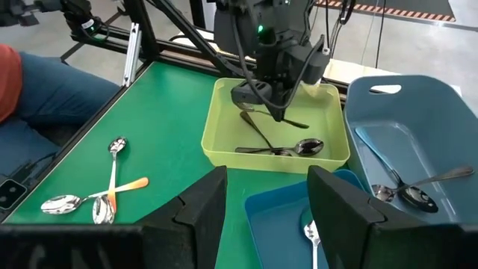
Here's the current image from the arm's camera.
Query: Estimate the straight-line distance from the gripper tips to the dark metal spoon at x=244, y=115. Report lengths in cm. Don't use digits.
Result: forty-three centimetres
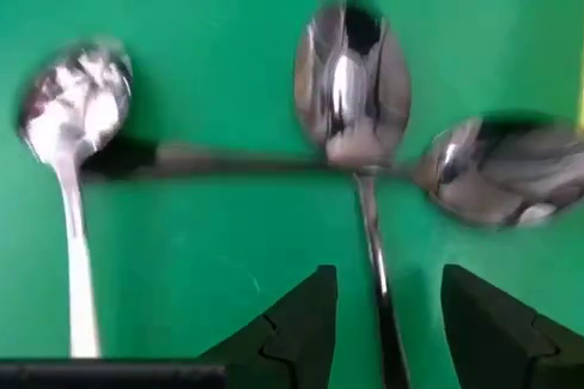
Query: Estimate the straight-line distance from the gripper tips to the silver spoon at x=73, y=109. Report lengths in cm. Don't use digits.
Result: eleven centimetres
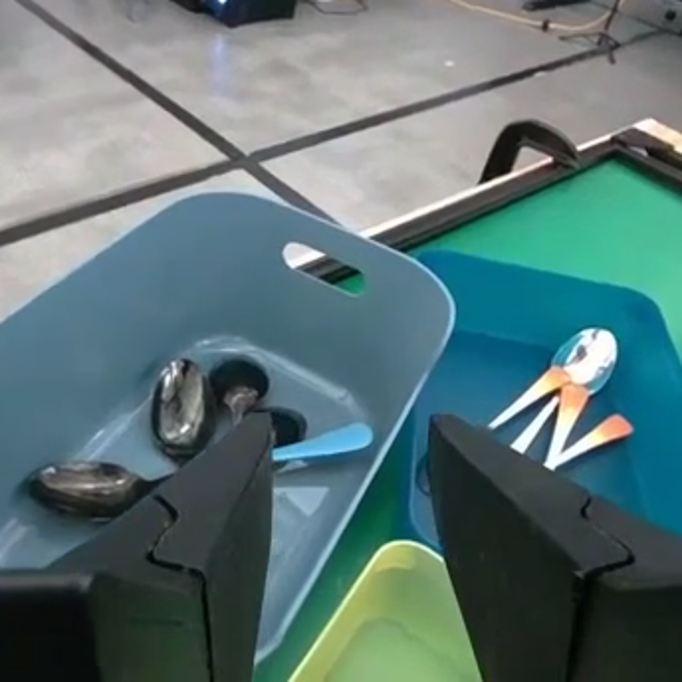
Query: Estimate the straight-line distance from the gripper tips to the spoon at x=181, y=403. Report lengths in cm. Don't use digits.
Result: thirty centimetres
